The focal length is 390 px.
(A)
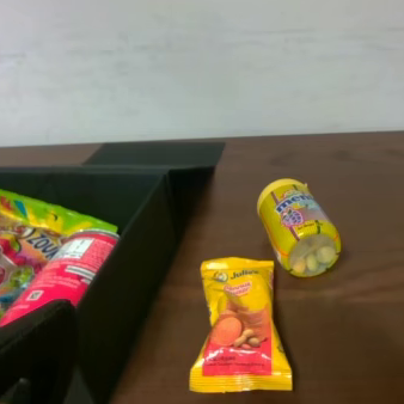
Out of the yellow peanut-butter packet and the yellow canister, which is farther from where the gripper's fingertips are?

The yellow canister.

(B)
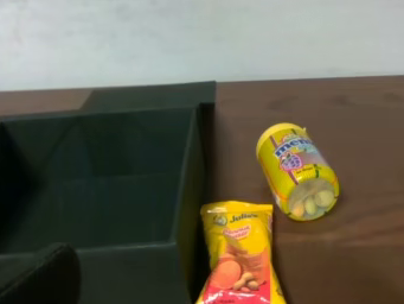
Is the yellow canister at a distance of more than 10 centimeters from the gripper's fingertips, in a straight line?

Yes.

